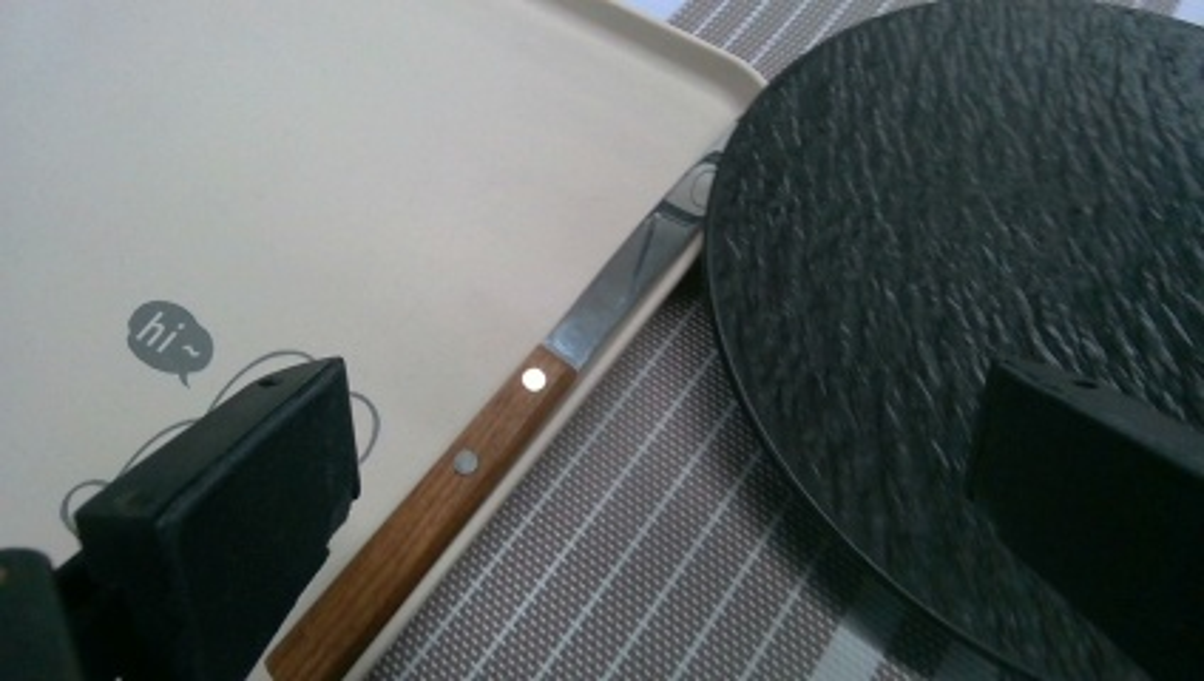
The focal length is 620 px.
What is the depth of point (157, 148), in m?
0.21
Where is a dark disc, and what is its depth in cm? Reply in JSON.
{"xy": [955, 222], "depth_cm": 18.0}
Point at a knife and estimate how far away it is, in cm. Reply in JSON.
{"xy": [316, 654], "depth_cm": 13.4}
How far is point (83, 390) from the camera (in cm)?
17.6
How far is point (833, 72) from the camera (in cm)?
19.2
